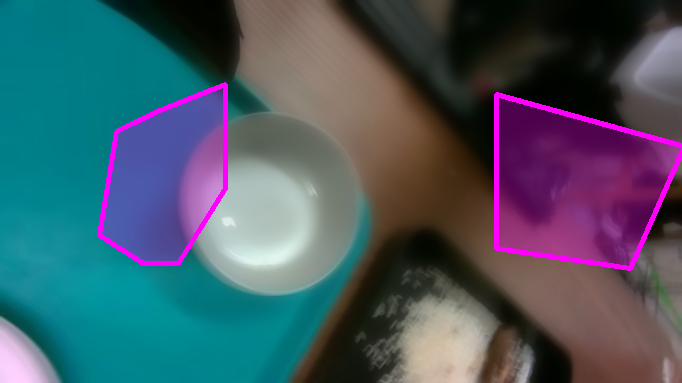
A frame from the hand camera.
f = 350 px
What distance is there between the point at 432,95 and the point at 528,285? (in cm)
25.7
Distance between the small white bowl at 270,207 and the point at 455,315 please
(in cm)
22.1
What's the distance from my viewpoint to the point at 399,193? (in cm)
33.5
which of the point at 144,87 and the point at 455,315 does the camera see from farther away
point at 455,315
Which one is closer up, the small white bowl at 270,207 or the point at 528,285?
small white bowl at 270,207
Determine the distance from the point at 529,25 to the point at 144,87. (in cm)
25.0
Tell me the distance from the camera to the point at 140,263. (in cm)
22.7
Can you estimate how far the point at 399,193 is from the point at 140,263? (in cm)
22.2
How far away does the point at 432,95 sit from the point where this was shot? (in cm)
35.8
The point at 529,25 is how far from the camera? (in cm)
6.1
